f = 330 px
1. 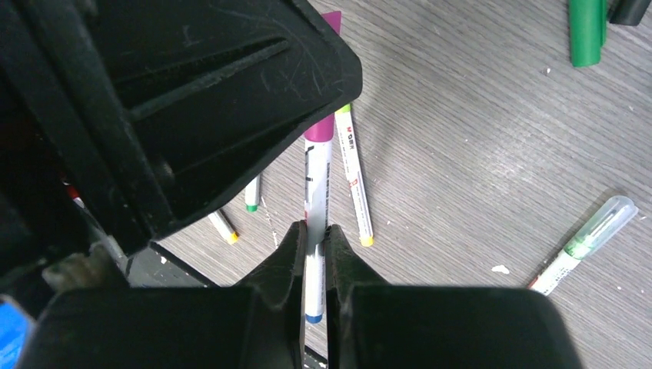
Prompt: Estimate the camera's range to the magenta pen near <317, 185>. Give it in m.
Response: 0.125 metres

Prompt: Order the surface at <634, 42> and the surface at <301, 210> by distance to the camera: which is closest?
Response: The surface at <634, 42>

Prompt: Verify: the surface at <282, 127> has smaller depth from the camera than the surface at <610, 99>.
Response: Yep

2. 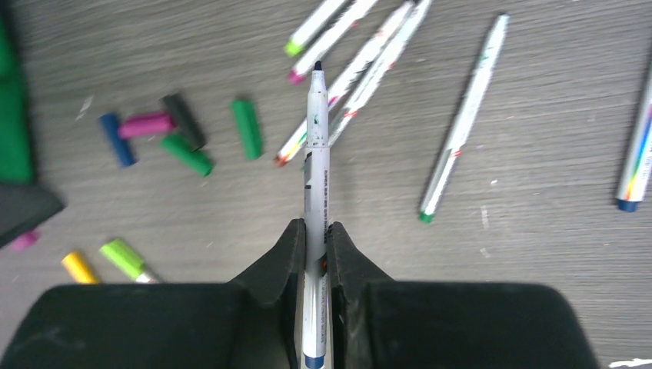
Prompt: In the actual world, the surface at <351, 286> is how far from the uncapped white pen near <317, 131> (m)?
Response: 0.070 metres

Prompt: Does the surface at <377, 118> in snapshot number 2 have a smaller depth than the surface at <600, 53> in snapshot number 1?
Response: Nope

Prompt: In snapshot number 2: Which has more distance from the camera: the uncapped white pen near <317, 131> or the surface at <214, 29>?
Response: The surface at <214, 29>

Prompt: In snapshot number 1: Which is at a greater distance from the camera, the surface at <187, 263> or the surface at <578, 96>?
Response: The surface at <187, 263>

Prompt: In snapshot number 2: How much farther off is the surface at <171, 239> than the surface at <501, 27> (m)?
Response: 0.101 metres

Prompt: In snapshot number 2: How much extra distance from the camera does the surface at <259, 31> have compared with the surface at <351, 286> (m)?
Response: 0.139 metres

